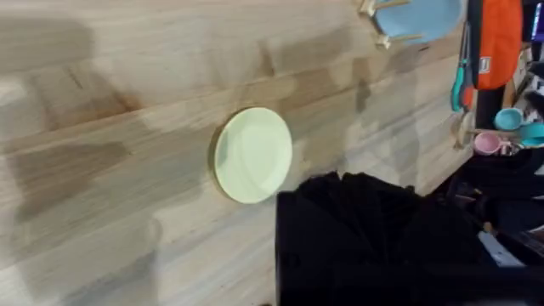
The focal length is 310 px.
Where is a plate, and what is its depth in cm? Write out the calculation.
Position in the image: (253, 145)
Edge pixels: (252, 108), (252, 202)
Size in pixels = 202 - 108 = 94 px
Real size ≈ 11.5 cm
Distance = focal length × real size / size in pixels = 310 × 11.5 / 94 = 37.9 cm
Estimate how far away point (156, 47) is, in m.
0.282
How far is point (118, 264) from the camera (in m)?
0.289
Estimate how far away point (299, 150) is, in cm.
42.8
